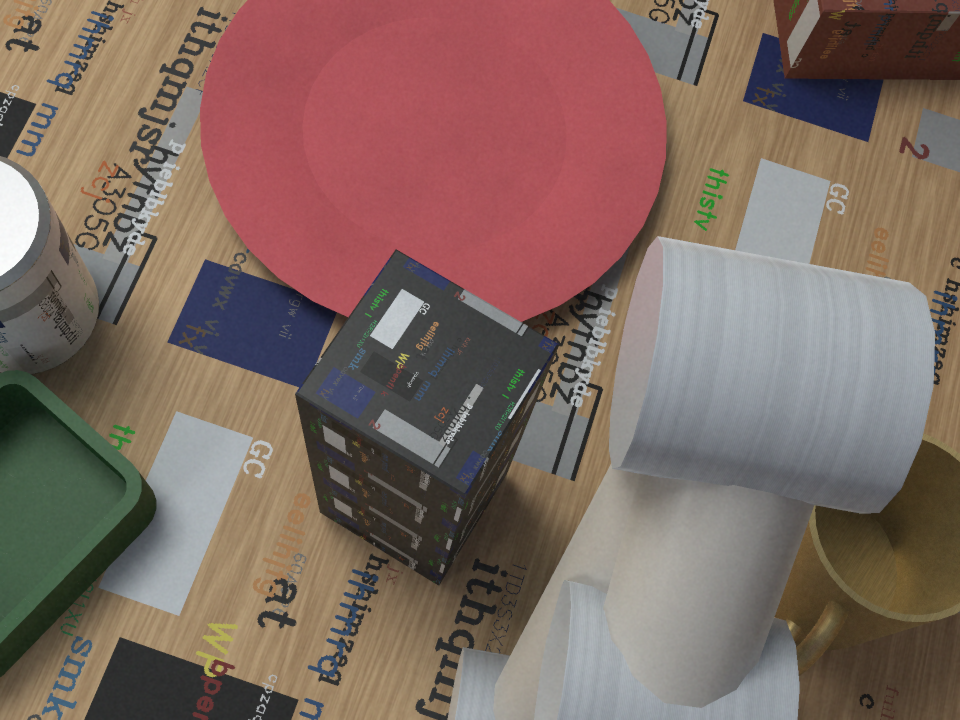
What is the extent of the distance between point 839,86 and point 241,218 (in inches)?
14.46

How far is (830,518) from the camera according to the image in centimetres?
63.5

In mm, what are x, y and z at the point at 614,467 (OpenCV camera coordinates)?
(41, 32, 364)

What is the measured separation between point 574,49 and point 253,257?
0.23 metres

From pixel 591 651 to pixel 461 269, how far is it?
1.009 ft

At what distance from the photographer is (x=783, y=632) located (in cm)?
41.4

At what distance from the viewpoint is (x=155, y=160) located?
26.71 inches

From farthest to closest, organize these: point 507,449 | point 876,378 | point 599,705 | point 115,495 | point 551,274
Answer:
point 551,274 → point 115,495 → point 507,449 → point 599,705 → point 876,378

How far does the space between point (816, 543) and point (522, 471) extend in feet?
0.55

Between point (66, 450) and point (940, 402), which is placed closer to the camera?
point (66, 450)

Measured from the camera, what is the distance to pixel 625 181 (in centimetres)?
68.1

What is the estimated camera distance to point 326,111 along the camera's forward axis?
693 mm

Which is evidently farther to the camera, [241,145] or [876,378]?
[241,145]

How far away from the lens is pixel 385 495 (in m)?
0.50

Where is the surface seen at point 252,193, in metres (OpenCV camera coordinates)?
(-0.125, -0.091, 0.661)

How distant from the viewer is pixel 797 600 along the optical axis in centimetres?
56.4

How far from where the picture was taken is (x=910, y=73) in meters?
0.73
